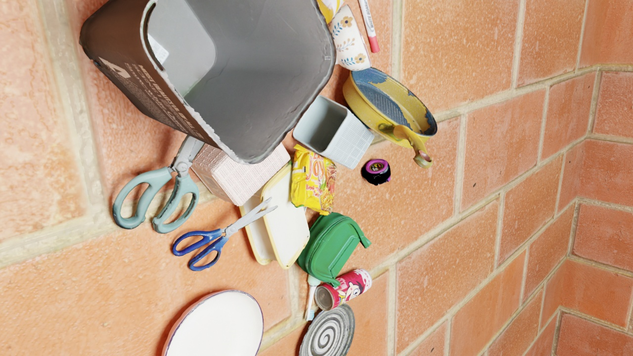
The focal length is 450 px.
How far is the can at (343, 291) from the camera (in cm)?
96.9
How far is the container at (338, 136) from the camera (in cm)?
81.5
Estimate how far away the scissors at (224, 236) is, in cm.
69.3
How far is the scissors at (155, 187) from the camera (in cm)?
59.7
